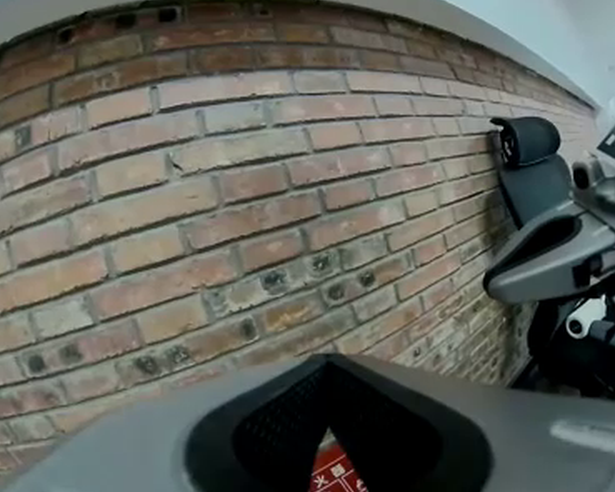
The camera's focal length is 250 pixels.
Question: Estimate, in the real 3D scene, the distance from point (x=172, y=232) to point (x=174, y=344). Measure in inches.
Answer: about 7.1 inches

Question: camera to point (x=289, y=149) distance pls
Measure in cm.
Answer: about 42.5 centimeters

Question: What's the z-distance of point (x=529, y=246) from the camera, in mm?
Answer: about 177 millimeters

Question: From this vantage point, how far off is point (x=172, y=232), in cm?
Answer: about 36.3 centimeters

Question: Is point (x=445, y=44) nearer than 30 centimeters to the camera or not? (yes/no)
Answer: no

